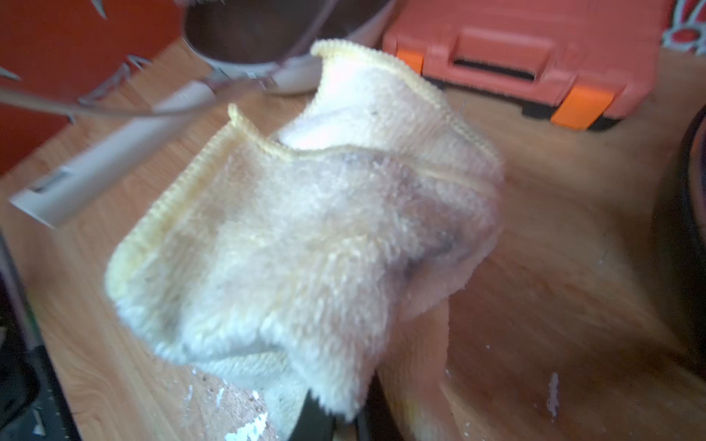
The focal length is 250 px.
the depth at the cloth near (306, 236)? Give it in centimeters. 6.6 centimeters
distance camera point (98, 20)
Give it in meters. 0.438 meters
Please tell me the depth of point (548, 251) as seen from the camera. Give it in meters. 0.230 meters
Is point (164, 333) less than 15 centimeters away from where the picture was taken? yes
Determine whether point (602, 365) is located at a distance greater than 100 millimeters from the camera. yes
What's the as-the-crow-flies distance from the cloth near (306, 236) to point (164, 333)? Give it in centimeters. 4.2 centimeters
